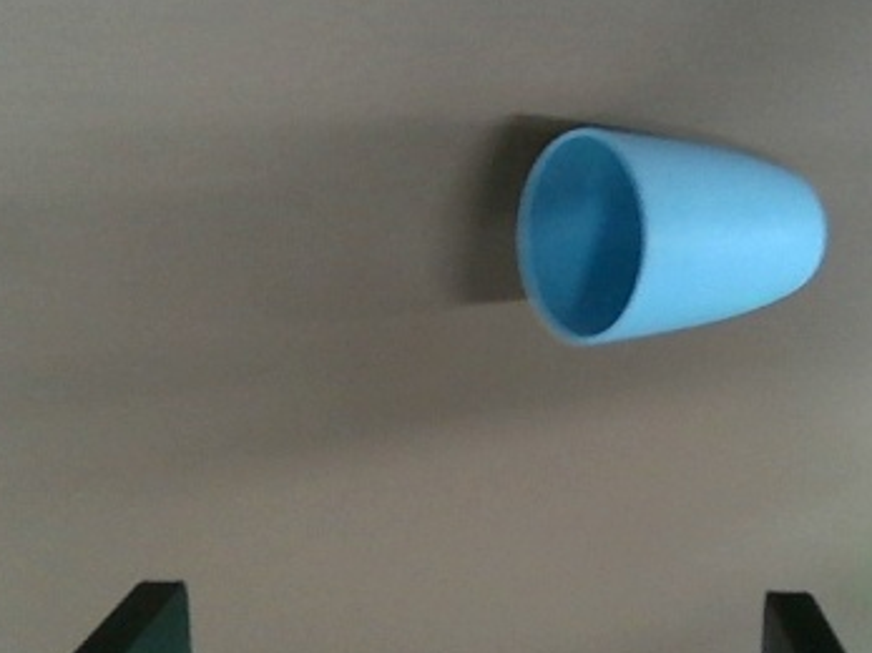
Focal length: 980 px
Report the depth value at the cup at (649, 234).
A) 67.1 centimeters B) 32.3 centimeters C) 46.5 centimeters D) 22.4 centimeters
B)
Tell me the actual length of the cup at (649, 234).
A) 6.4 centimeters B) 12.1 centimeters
B)
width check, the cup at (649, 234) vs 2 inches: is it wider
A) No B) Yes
B)
